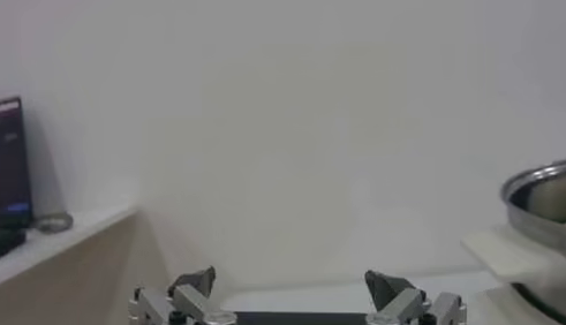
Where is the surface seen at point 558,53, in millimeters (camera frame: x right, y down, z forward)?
(415, -163, 582)

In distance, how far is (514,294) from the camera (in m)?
0.309

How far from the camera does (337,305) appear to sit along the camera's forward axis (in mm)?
614

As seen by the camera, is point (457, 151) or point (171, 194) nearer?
point (457, 151)

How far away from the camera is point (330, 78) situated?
2.197 ft

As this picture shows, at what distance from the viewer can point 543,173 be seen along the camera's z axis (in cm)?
39.1

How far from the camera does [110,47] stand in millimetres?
748

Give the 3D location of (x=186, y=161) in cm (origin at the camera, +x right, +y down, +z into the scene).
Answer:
(-18.9, 0.0, 74.0)

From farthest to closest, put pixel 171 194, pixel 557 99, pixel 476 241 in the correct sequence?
pixel 171 194, pixel 557 99, pixel 476 241

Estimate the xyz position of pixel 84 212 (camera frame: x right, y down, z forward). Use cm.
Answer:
(-40.6, 10.3, 76.2)

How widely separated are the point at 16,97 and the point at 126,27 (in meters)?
0.273

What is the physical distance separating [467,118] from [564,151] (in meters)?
0.154

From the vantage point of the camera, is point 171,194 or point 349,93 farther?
point 171,194

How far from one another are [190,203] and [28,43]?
476mm

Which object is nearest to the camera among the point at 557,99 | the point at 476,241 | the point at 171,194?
the point at 476,241

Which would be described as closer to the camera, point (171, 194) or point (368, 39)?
point (368, 39)

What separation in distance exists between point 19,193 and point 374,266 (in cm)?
71.4

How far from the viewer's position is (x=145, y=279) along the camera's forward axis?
78.7cm

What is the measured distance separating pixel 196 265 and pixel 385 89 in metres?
0.495

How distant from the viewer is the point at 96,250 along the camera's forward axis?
80.2cm

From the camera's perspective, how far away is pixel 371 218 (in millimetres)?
679

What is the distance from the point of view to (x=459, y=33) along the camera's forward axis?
0.620 metres

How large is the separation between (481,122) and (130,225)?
0.689 metres
